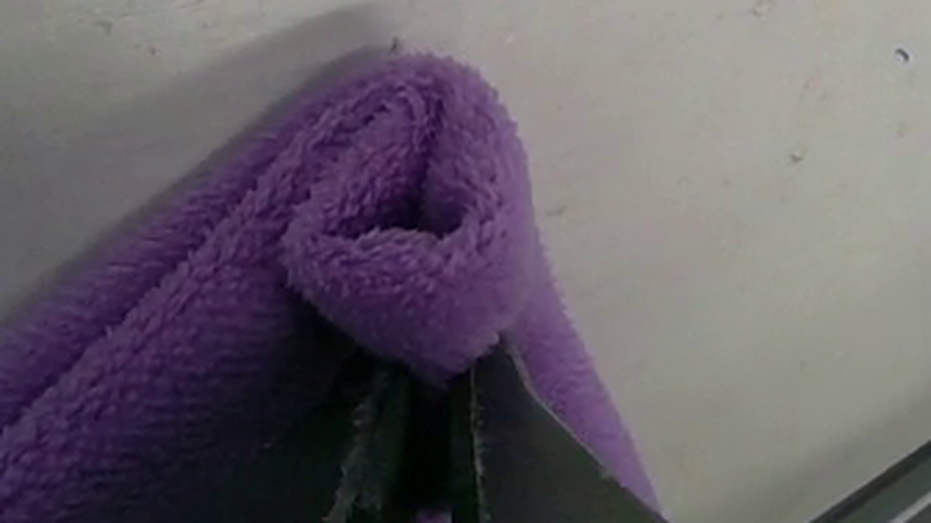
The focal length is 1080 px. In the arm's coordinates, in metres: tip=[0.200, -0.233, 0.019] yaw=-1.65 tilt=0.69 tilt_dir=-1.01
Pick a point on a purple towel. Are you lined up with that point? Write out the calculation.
Purple towel: at (372, 217)
Where the gripper would land if it went straight down: (399, 276)
Offset right in the image ≈ -0.013 m
Offset up in the image ≈ 0.022 m
Image right, in the arm's axes = (cos(yaw), sin(yaw)) = (cos(-1.65), sin(-1.65)) = (-0.079, -0.997)
Image up, in the arm's axes = (-sin(yaw), cos(yaw)) = (0.997, -0.079)
Move = offset right × image right + offset up × image up = -0.013 × (-0.079, -0.997) + 0.022 × (0.997, -0.079) = (0.023, 0.011) m
Goal = tip + move = (0.200, -0.233) + (0.023, 0.011) = (0.223, -0.222) m
Length of the move = √(0.023² + 0.011²) = 0.025 m
Lined up (within 0.02 m)? 0.025 ≥ 0.02, so no
